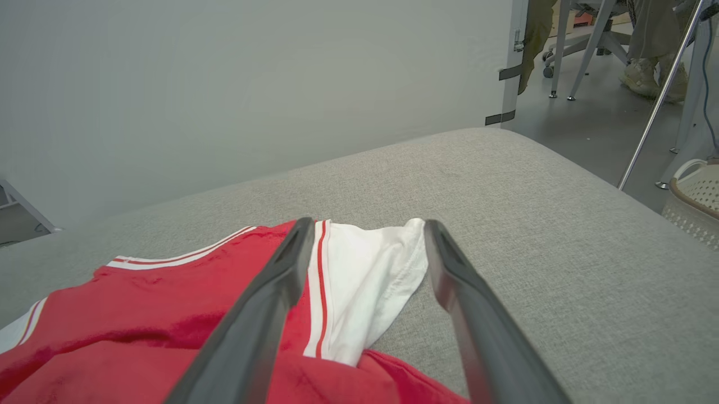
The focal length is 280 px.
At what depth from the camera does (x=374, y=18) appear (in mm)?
488

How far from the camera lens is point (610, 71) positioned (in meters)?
1.538

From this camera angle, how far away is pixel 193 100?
0.549m

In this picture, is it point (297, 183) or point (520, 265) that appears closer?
point (520, 265)

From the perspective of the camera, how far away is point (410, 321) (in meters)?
0.193

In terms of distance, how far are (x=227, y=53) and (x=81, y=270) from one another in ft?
1.365

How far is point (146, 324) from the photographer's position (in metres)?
0.183

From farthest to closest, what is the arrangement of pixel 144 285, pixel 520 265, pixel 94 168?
pixel 94 168 → pixel 144 285 → pixel 520 265

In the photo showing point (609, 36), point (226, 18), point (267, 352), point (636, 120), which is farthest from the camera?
point (609, 36)

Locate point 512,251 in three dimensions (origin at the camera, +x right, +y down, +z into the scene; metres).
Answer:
(0.127, 0.042, 0.227)

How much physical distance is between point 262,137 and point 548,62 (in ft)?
5.874

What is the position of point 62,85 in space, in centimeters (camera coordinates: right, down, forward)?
(-58.7, -22.9, 51.0)

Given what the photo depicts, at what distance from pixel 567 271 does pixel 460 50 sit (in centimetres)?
47.8

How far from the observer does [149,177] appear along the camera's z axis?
646mm

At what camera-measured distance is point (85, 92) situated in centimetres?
52.3

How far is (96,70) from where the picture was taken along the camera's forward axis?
1.644 ft

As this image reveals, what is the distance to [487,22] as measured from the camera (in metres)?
0.503

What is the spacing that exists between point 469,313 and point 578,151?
1.280 metres

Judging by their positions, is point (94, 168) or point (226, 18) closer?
point (226, 18)

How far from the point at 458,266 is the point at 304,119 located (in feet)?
1.843

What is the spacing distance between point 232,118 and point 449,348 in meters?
0.583

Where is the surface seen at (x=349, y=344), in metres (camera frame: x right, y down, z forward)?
(-0.006, 0.085, 0.162)

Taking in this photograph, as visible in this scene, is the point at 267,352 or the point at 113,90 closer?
the point at 267,352
